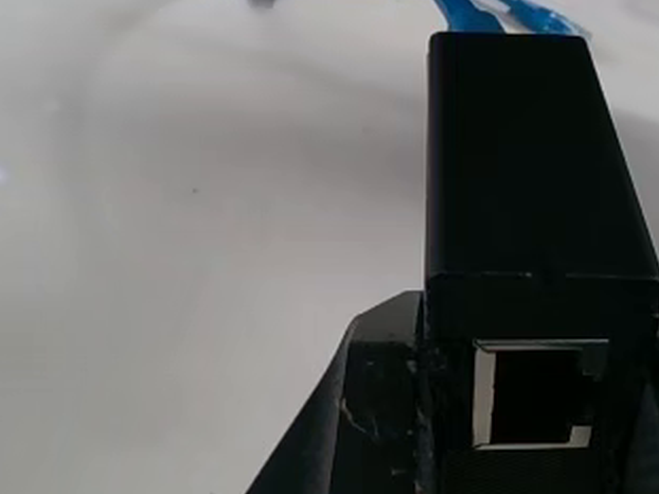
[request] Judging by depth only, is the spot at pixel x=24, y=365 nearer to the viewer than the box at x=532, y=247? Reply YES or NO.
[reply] NO.
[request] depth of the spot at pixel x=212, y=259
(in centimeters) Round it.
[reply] About 25 centimetres.
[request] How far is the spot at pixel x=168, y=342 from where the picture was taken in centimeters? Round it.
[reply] About 22 centimetres.
